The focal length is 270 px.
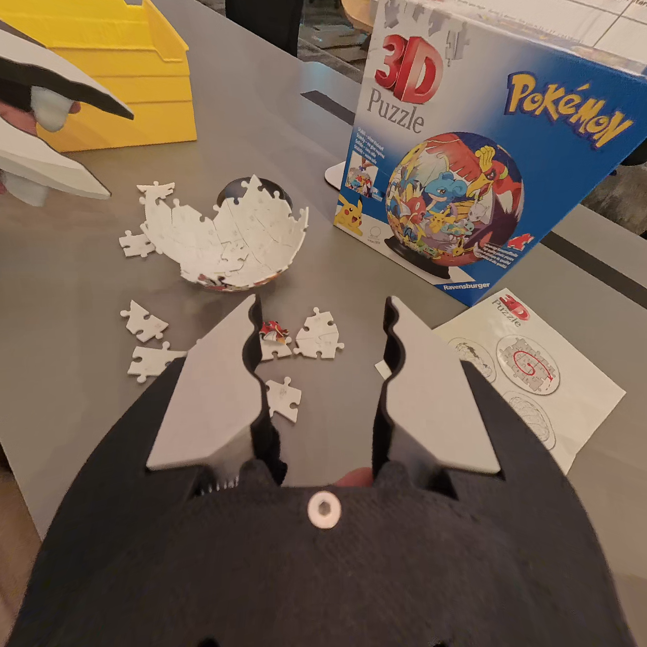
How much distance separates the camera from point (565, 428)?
236mm

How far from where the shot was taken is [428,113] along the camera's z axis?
0.687ft

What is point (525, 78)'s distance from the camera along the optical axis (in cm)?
16.9

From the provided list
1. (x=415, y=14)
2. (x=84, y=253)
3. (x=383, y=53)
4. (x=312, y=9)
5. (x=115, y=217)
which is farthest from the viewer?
(x=312, y=9)

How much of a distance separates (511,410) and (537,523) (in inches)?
1.12

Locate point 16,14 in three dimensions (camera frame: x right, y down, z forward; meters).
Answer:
(-0.401, -0.403, 0.354)

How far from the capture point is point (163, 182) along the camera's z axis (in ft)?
1.102

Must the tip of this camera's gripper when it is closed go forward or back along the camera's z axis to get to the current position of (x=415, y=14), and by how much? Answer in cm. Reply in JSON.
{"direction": "forward", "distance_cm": 2.6}

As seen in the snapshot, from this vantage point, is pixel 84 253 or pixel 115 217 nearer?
pixel 84 253

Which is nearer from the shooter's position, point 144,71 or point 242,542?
point 242,542

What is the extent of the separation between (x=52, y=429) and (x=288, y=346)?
168mm

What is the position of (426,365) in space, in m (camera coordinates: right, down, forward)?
(0.034, 0.014, 0.089)

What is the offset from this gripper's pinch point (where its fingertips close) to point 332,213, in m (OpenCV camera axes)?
(0.011, -0.128, 0.200)

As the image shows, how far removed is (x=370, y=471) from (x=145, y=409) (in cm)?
17.0

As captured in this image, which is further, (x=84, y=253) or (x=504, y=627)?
(x=84, y=253)

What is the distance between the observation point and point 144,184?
1.075 feet

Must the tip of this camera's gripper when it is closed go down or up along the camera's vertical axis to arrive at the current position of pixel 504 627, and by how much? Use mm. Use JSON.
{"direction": "down", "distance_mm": 57}

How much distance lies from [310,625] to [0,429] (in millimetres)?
251

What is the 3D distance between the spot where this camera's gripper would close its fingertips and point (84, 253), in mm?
259

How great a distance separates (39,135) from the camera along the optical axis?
0.315 meters

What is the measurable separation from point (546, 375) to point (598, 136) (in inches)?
7.74

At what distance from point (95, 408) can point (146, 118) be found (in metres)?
0.364

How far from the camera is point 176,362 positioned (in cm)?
8.8

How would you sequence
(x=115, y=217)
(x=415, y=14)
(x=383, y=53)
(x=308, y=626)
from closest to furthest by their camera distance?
(x=308, y=626)
(x=415, y=14)
(x=383, y=53)
(x=115, y=217)

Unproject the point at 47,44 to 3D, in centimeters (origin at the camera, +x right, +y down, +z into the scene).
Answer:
(-38.9, -39.2, 38.2)

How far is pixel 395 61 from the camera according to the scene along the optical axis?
0.201 m

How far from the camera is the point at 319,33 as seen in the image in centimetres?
321.6
